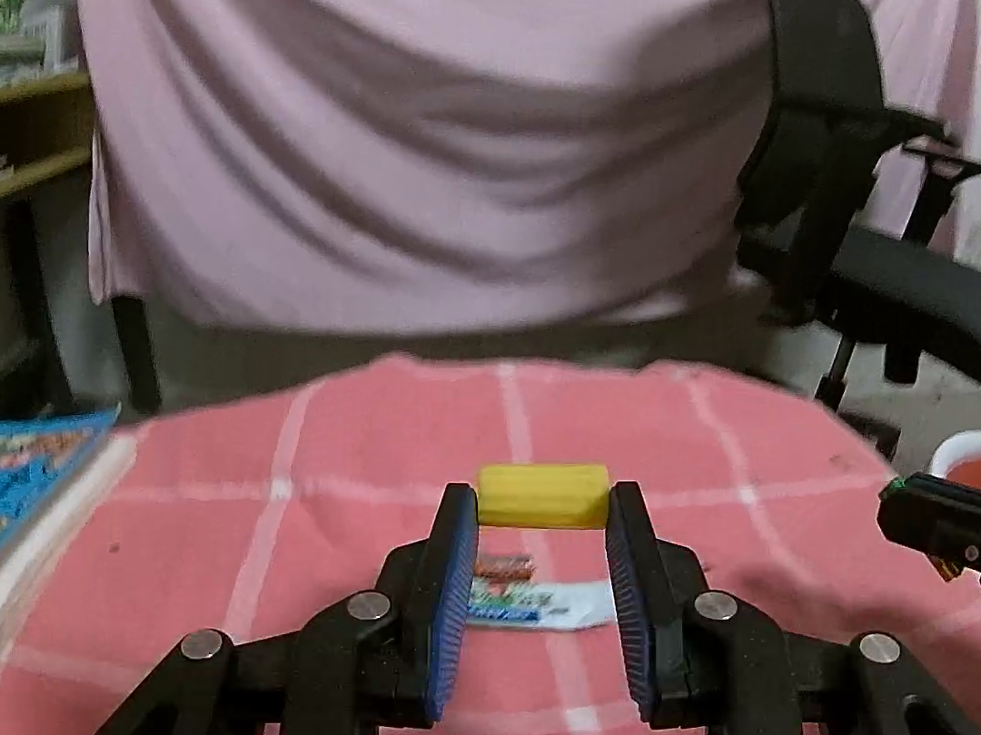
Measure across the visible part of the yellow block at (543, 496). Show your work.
Real span: about 1.5 cm
Edges: (543, 464), (543, 530)
Span in the image = 530 - 464 = 66 px
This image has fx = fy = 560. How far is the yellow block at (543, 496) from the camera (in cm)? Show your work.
Distance = focal length * real span / span in the image = 560 * 1.5 / 66 = 12.7 cm
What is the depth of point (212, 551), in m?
0.172
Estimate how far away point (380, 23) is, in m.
0.709
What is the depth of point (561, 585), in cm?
18.5
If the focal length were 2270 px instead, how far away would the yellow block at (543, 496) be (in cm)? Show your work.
Distance = focal length * real span / span in the image = 2270 * 1.5 / 66 = 51.6 cm
